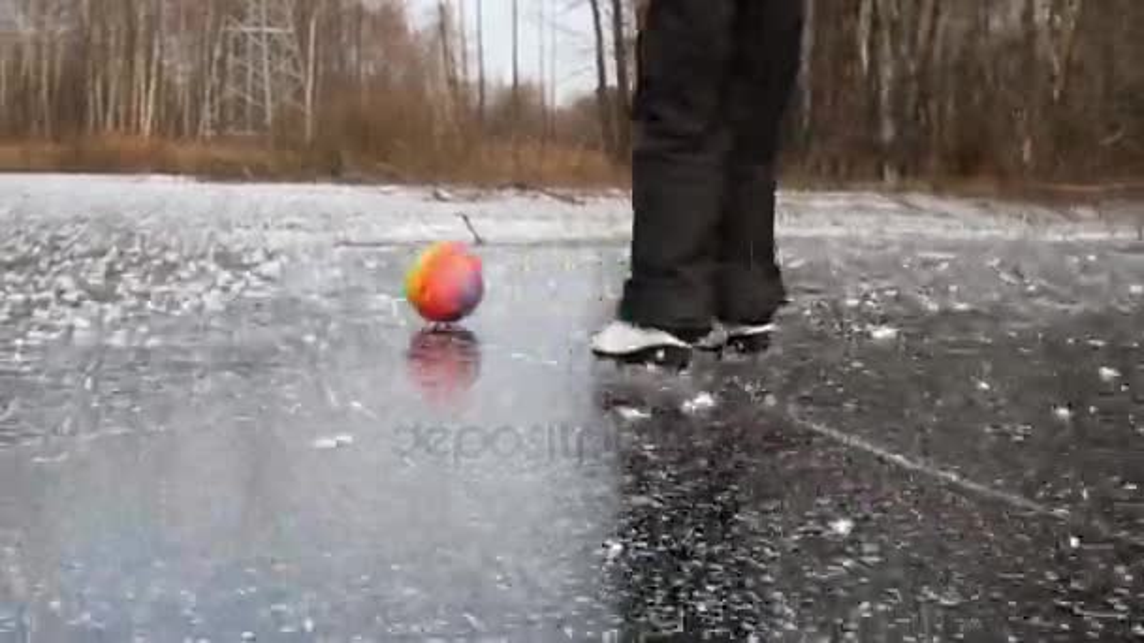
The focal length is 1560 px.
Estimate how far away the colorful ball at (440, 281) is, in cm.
338.9
